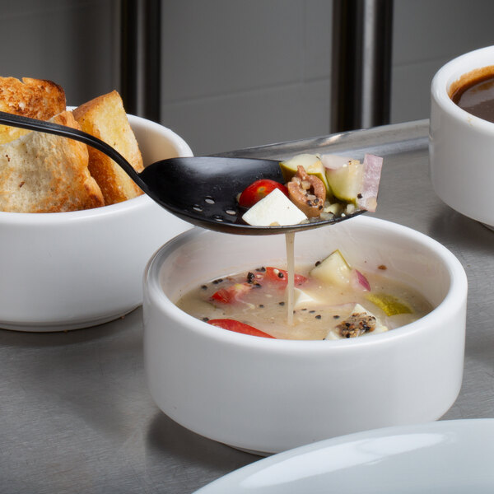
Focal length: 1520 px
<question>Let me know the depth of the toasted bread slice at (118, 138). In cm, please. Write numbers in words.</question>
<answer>sixty-five centimetres</answer>
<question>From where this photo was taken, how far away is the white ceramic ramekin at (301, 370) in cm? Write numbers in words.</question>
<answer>fifty centimetres</answer>
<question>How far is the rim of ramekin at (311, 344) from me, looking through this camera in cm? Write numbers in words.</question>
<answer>fifty centimetres</answer>
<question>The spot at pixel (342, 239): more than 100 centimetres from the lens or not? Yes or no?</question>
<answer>no</answer>
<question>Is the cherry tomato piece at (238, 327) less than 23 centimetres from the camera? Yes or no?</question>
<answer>no</answer>
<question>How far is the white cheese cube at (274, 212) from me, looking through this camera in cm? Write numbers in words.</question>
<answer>fifty-five centimetres</answer>
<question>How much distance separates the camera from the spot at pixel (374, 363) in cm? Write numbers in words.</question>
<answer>fifty-one centimetres</answer>
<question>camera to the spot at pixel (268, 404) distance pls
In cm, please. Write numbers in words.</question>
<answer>fifty-one centimetres</answer>
